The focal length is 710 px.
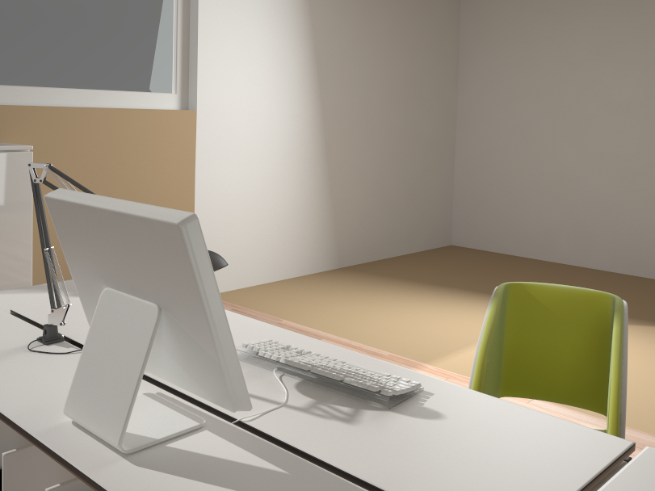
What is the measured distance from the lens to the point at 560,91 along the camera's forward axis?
6.43 m

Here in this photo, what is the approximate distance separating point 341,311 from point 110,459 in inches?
142

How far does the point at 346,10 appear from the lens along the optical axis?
574 centimetres

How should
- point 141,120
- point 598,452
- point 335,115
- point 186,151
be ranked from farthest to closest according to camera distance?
point 335,115, point 186,151, point 141,120, point 598,452

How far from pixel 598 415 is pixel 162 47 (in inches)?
132

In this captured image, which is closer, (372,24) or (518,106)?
(372,24)

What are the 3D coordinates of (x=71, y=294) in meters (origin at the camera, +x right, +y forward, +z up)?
(-0.85, 2.37, -0.16)

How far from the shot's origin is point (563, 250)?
663 cm

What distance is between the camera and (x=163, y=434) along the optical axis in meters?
1.34

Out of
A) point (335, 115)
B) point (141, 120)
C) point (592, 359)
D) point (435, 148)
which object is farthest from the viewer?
point (435, 148)

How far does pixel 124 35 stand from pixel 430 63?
10.8 feet

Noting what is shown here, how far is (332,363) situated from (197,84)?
3.45 meters

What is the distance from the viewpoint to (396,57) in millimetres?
6320

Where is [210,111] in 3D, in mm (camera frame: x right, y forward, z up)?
(-816, 4856, 933)

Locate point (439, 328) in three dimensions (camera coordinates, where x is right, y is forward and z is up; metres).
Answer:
(0.69, 4.52, -0.50)

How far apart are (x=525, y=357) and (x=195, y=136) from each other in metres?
3.22

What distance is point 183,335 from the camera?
1.27 meters

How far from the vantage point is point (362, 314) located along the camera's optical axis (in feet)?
15.6

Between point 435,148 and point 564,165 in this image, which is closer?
point 564,165

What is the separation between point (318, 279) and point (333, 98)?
148cm

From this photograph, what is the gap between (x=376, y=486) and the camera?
3.96 feet

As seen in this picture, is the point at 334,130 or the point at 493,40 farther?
the point at 493,40

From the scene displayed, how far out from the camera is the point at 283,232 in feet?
18.3
